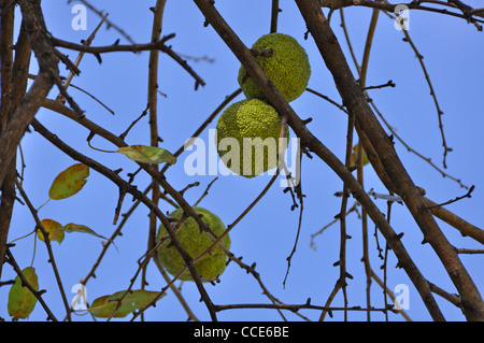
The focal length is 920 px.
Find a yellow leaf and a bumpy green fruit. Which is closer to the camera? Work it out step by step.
Yellow leaf: at (147, 154), depth ≈ 118.4 cm
Bumpy green fruit: at (250, 137), depth ≈ 134.5 cm
Depths: 118.4 < 134.5
Closer to the camera: yellow leaf
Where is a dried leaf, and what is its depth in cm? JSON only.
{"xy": [126, 304], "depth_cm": 130.9}
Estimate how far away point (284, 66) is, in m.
1.40
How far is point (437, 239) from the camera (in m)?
1.32
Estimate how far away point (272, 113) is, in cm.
134.1
